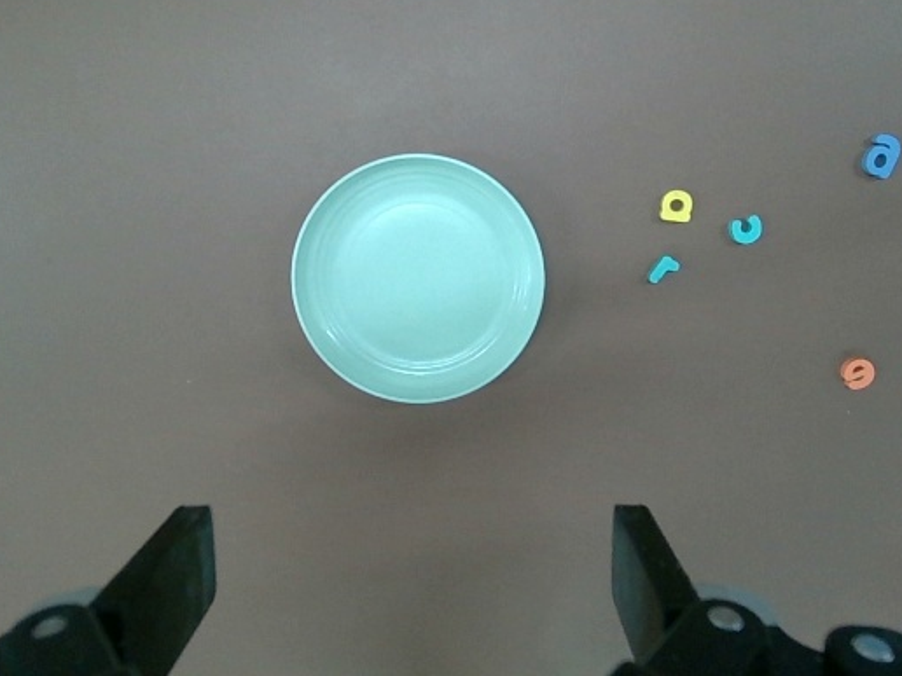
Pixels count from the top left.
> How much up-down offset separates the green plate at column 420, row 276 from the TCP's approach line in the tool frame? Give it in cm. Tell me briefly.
Move 1.8cm up.
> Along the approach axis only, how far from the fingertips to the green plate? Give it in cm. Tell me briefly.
Close to 38.8cm.
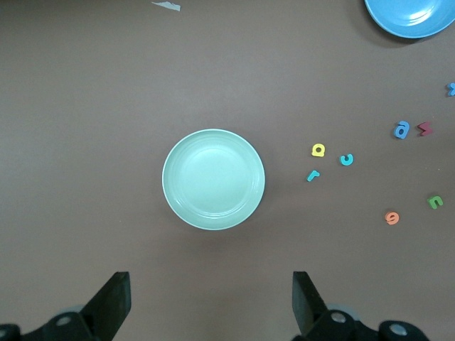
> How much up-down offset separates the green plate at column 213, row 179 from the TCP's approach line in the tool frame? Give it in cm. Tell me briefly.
Move 1.7cm up.
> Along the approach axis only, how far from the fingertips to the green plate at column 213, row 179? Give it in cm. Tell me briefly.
Close to 38.8cm.
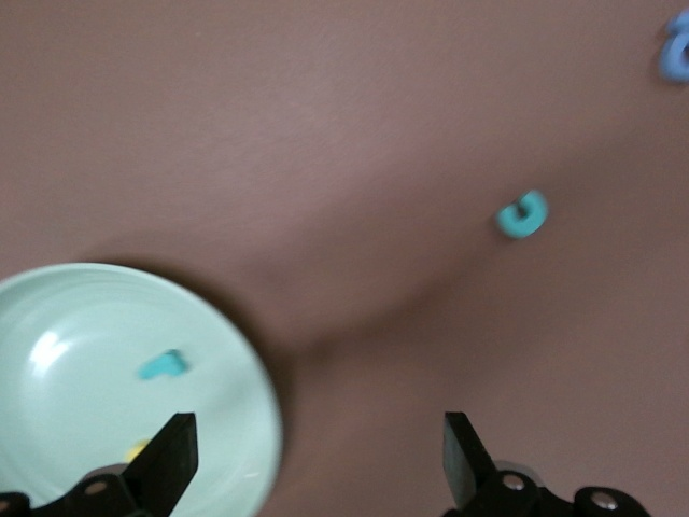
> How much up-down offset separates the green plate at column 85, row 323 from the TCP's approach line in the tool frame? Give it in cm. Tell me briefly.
Move 1.9cm up.
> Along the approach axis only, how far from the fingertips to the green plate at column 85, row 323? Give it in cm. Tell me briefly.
Close to 8.5cm.
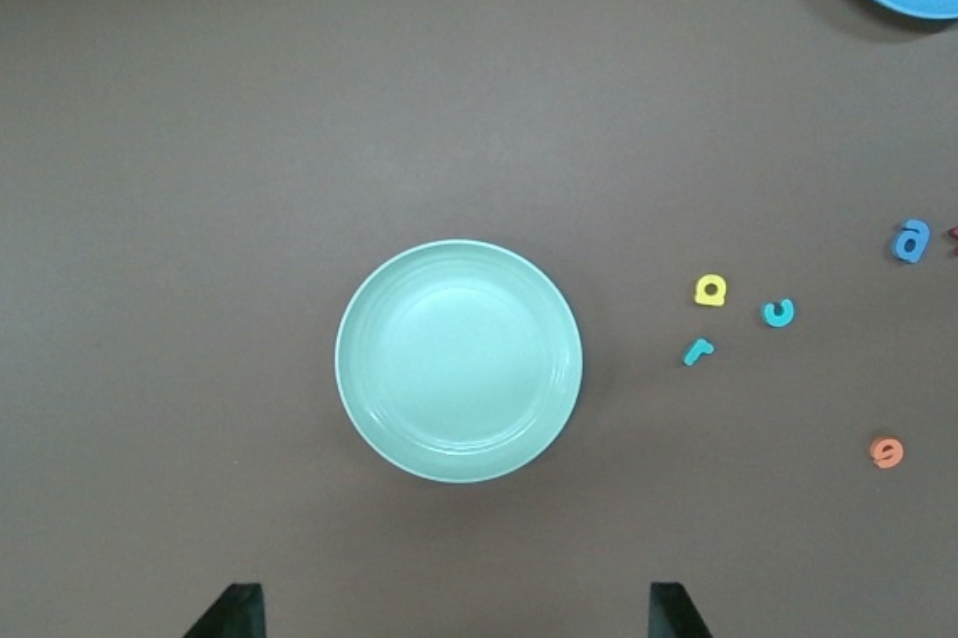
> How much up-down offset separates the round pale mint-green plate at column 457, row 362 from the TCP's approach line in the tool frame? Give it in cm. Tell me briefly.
Move 1.9cm up.
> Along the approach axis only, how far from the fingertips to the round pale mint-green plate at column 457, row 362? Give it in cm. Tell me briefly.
Close to 38.1cm.
